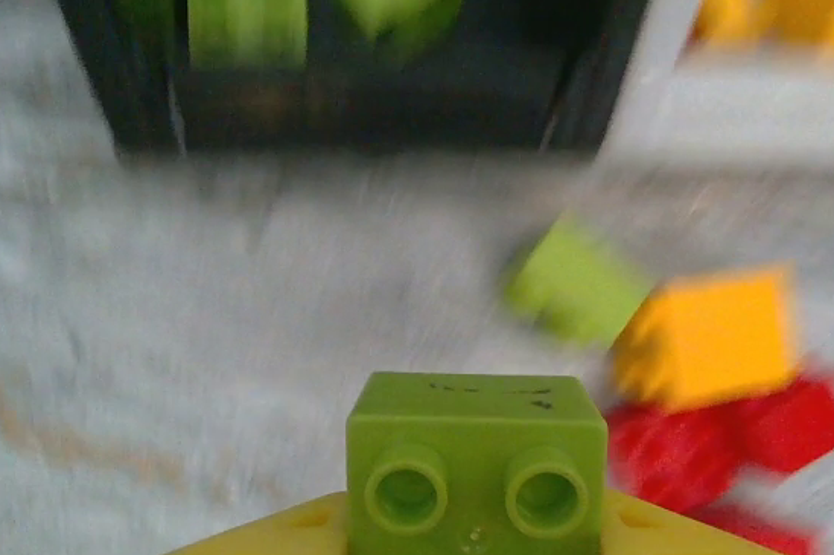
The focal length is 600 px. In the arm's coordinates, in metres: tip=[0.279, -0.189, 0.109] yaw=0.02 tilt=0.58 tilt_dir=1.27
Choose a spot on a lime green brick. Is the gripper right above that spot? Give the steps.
Lime green brick: at (477, 469)
Spot straight below the gripper: (470, 526)
Gap right in the picture ≈ -0.004 m
Gap up in the picture ≈ 0.013 m
Picture right, in the arm's axes = (cos(yaw), sin(yaw)) = (cos(0.02), sin(0.02)) = (1.000, 0.020)
Picture up, in the arm's axes = (-sin(yaw), cos(yaw)) = (-0.020, 1.000)
Move = gap right * picture right + gap up * picture up = -0.004 * (1.000, 0.020) + 0.013 * (-0.020, 1.000) = (-0.004, 0.013) m
Goal = tip + move = (0.279, -0.189) + (-0.004, 0.013) = (0.275, -0.176) m
Length of the move = sqrt((-0.004)^2 + 0.013^2) = 0.014 m
Lined up (within 0.02 m)? 0.014 < 0.02, so yes
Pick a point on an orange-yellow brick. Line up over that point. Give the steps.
Orange-yellow brick: at (709, 339)
Spot straight below the gripper: (470, 526)
Gap right in the picture ≈ 0.078 m
Gap up in the picture ≈ 0.030 m
Picture right, in the arm's axes = (cos(yaw), sin(yaw)) = (cos(0.02), sin(0.02)) = (1.000, 0.020)
Picture up, in the arm's axes = (-sin(yaw), cos(yaw)) = (-0.020, 1.000)
Move = gap right * picture right + gap up * picture up = 0.078 * (1.000, 0.020) + 0.030 * (-0.020, 1.000) = (0.077, 0.032) m
Goal = tip + move = (0.279, -0.189) + (0.077, 0.032) = (0.356, -0.157) m
Length of the move = sqrt(0.077^2 + 0.032^2) = 0.083 m
Already lined up (within 0.02 m)? 0.083 >= 0.02, so no
